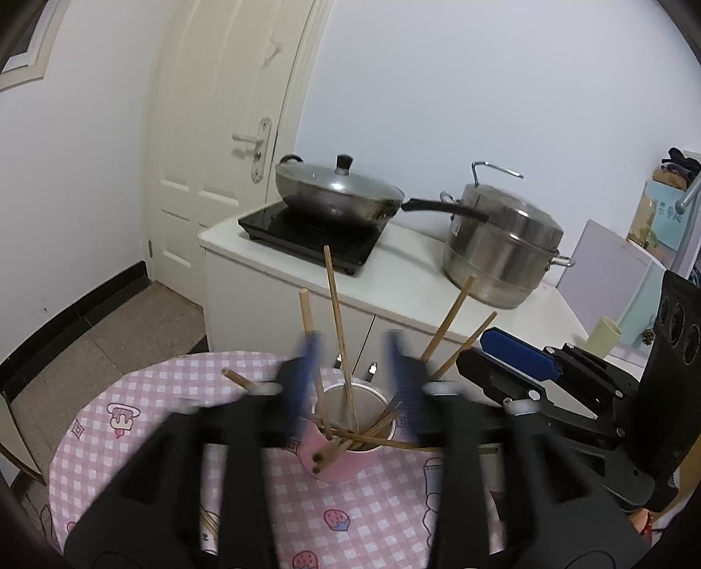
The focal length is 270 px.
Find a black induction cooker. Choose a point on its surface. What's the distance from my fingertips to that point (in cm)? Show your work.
Where the fingertips would meet: at (352, 340), depth ≈ 13.1 cm
Black induction cooker: at (300, 233), depth ≈ 54.3 cm
Forward = object depth - fingertip depth = 54.3 - 13.1 = 41.2 cm
Right of the fingertips ≈ -10.6 cm
Down from the fingertips ≈ -10.8 cm
Straight-line distance = sqrt(forward^2 + right^2 + down^2) = sqrt(41.2^2 + (-10.6)^2 + (-10.8)^2) = 43.9 cm
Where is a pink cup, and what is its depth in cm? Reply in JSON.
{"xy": [371, 402], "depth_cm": 25.5}
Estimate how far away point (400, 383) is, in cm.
8.2
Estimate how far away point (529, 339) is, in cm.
48.0
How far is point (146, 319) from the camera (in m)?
1.135
